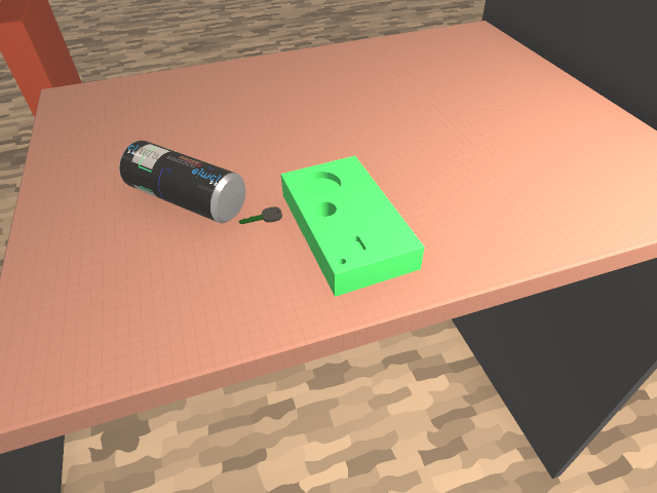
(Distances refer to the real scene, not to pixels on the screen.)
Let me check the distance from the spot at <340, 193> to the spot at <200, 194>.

about 137 millimeters

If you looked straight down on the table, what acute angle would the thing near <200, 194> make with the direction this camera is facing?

about 59°

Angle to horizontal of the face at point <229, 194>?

about 90°

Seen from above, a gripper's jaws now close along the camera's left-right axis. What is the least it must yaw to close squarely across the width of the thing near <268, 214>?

about 73°

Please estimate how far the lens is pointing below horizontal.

about 45°

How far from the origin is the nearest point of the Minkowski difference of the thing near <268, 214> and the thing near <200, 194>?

about 6 millimeters

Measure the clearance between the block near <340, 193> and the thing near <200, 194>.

about 39 millimeters

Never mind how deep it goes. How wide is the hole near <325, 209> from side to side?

about 22 millimeters

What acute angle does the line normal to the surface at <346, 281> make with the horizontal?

about 0°

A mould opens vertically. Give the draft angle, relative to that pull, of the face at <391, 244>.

about 90°

